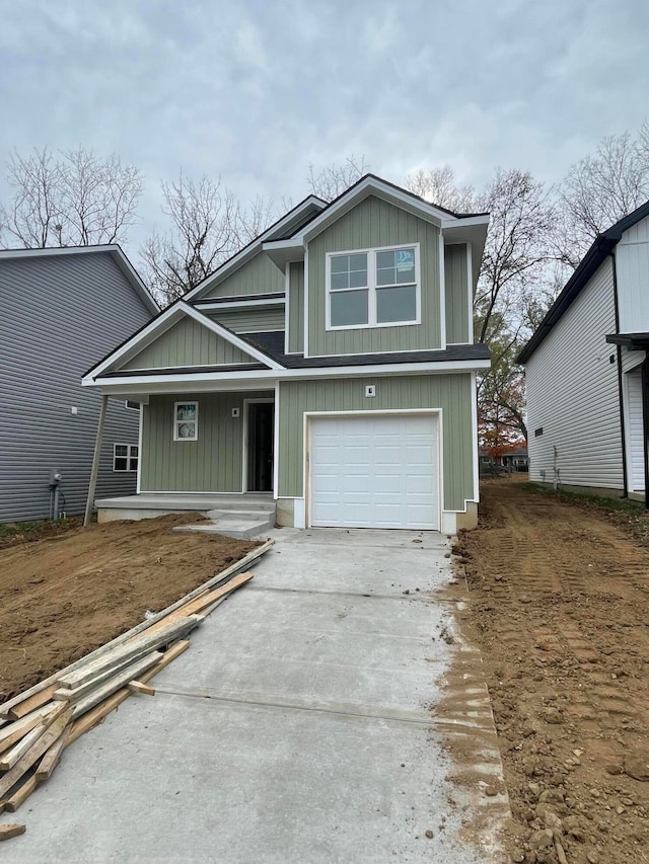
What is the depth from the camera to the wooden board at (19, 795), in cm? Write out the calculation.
Edge pixels: (37, 779), (5, 811)
Actual span parallel to the image plane ≈ 21.2 cm
Apparent span = √((37 - 5)² + (811 - 779)²) = 45 px
Focal length ≈ 460 px
Depth = focal length × actual span / apparent span = 460 × 21.2 / 45 = 216.7 cm
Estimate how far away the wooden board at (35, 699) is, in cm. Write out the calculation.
Edge pixels: (6, 717), (57, 686)
Actual span parallel to the image plane ≈ 36.4 cm
Apparent span = √((57 - 6)² + (717 - 686)²) = 60 px
Depth = focal length × actual span / apparent span = 460 × 36.4 / 60 = 279.1 cm
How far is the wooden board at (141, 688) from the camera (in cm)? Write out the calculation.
Edge pixels: (127, 685), (155, 691)
Actual span parallel to the image plane ≈ 19.3 cm
Apparent span = √((155 - 127)² + (691 - 685)²) = 29 px
Depth = focal length × actual span / apparent span = 460 × 19.3 / 29 = 306.1 cm
